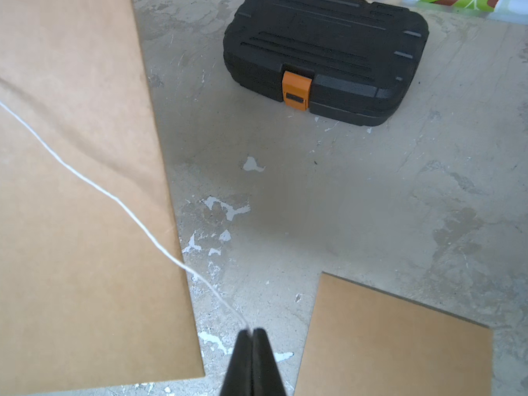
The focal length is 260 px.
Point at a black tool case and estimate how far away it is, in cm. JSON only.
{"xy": [340, 41], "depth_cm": 33.2}
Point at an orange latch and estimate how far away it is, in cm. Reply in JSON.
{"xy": [296, 84], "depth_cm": 33.6}
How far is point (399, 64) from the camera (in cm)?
31.0
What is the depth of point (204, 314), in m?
0.31
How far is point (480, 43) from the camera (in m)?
0.38
